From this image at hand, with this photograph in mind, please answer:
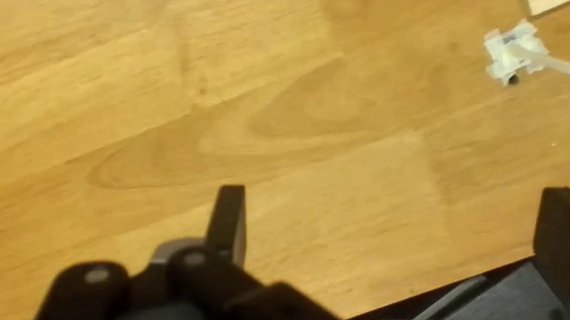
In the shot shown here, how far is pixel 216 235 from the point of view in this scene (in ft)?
0.421

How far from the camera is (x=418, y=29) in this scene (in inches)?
17.03

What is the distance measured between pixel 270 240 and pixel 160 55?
0.591ft

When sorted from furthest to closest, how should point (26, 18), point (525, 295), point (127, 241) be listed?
point (525, 295), point (127, 241), point (26, 18)

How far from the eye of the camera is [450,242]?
18.51 inches

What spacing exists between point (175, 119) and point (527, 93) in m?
0.289

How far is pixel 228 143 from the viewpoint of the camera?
454 millimetres

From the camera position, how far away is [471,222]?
1.528 feet

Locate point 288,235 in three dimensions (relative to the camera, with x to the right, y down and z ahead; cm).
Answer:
(0.3, 6.5, 47.1)

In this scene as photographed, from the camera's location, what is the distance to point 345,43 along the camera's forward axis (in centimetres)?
43.6

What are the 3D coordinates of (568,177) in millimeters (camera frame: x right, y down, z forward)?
(238, 15, 456)

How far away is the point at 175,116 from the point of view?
45.0 centimetres

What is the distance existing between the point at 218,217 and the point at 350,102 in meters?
0.323

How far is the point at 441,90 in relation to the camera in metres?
0.443

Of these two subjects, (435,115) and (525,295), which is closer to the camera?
(435,115)

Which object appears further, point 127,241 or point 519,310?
point 519,310

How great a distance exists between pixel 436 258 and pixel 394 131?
119 mm

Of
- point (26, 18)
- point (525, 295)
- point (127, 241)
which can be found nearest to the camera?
point (26, 18)

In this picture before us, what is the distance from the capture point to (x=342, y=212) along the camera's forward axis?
18.35 inches

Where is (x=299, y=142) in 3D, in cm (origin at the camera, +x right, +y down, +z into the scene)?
(1.2, -1.4, 45.4)

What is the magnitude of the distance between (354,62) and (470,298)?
1.436 feet

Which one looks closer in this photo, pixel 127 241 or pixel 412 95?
pixel 412 95

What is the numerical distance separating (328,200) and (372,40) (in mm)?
138
